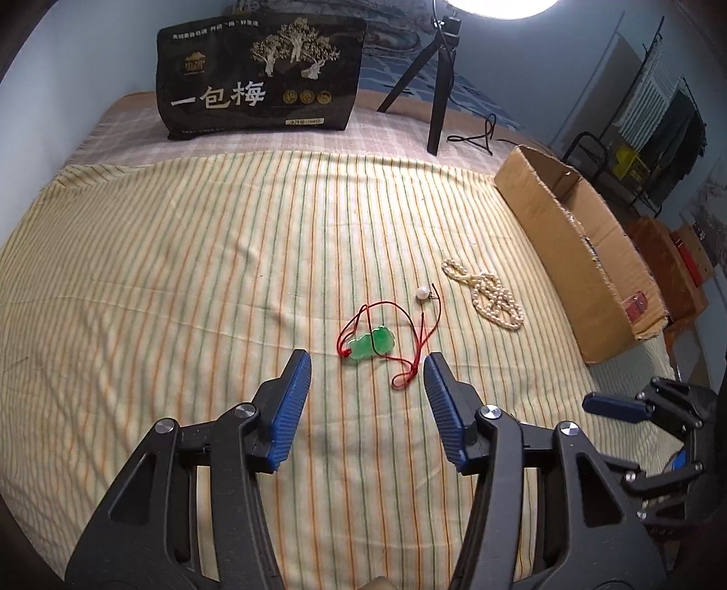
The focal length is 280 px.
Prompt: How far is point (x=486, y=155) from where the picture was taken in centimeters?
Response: Around 37.5cm

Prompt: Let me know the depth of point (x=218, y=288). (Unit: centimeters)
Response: Around 16.3cm

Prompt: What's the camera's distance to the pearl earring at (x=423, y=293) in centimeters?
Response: Around 19.2cm

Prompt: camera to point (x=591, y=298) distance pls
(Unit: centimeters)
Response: Around 18.8cm

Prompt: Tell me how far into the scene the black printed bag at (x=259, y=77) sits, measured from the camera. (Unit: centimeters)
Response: Around 22.7cm

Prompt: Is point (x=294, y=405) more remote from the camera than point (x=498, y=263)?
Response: No

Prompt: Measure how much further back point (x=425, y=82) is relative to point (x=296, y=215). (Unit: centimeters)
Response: Around 44.7cm

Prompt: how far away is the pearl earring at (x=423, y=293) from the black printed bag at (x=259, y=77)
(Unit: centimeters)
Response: Around 28.4cm

